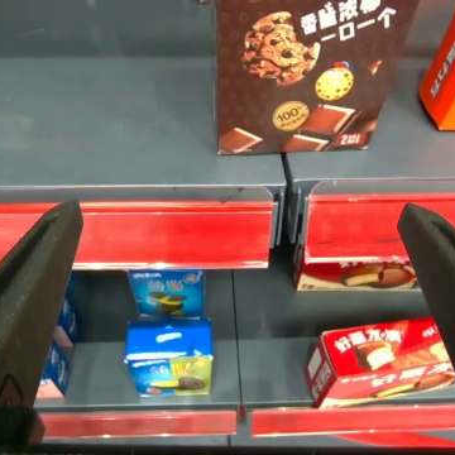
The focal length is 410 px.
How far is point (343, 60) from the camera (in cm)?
18.6
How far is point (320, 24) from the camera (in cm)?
17.4
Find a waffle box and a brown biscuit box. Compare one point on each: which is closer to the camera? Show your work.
Waffle box: at (381, 360), depth ≈ 43.4 cm
Brown biscuit box: at (307, 51), depth ≈ 18.3 cm
Depths: 18.3 < 43.4
Closer: brown biscuit box
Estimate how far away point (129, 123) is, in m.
0.250
